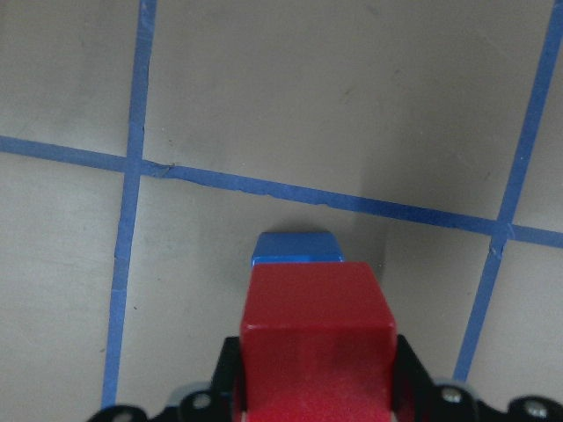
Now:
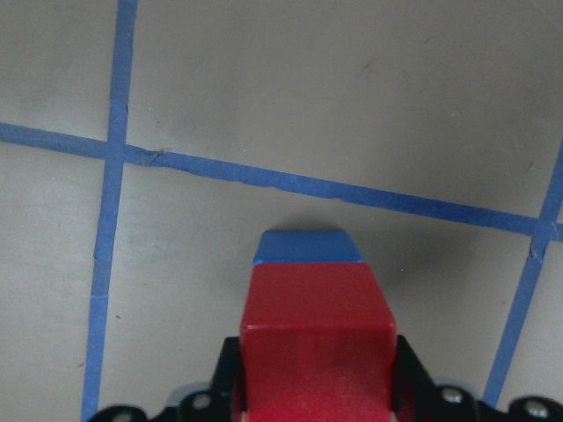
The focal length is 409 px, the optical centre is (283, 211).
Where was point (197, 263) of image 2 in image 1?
[203, 261]
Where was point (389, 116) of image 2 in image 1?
[366, 134]
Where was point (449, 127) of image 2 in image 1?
[417, 143]
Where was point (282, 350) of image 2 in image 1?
moved
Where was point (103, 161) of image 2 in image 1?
[123, 174]
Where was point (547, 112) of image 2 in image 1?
[501, 130]
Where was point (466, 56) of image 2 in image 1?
[431, 83]
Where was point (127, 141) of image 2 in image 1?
[144, 157]
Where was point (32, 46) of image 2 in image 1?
[63, 76]
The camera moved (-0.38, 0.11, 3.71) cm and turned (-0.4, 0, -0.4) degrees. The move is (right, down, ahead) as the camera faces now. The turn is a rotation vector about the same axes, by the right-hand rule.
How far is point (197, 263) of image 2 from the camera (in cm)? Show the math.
Same point in image 1: (203, 261)
Lens distortion: small
Without the rotation = (203, 261) rotated by (0.4, 0, 0.4) degrees = (203, 258)
Parallax in x = 203 − 197 = 6 px, too small to triangulate
Depth by eye ≈ 23.1 cm
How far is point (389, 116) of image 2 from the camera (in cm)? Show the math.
Same point in image 1: (366, 134)
Lens distortion: small
Without the rotation = (366, 134) rotated by (0.4, 0, 0.4) degrees = (367, 132)
Parallax in x = 367 − 389 = -22 px
Pixels from centre = 367 − 283 = 84 px
Depth = (focal length × move right − pixels from centre × move ahead) / parallax = (409 × (-0.38) − 84 × 3.71) / (-22) = (-155.42 − 311.64) / (-22) = -467.06 / (-22) = 21.2 cm
